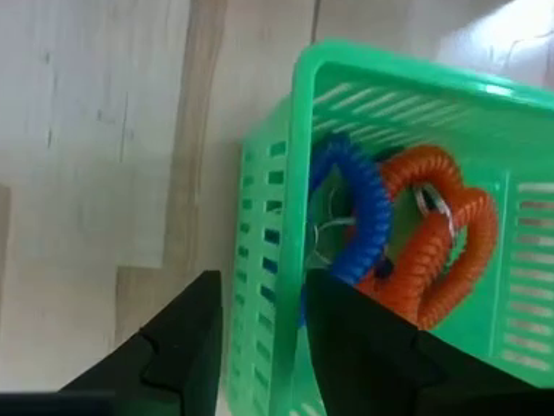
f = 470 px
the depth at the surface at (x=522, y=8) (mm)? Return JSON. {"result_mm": 215}
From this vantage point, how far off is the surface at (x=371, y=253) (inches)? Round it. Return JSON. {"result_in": 5}
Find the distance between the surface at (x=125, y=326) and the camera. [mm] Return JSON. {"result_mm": 137}
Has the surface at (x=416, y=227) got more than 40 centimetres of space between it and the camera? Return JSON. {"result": false}
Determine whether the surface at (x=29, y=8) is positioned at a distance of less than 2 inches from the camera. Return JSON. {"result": false}
